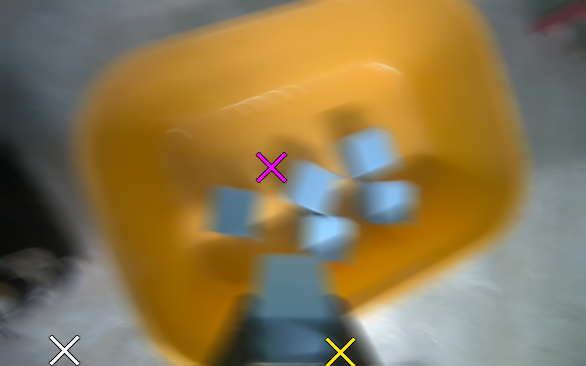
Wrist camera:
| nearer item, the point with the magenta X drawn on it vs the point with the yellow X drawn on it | The point with the yellow X drawn on it |
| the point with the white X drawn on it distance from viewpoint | 5.9 inches |
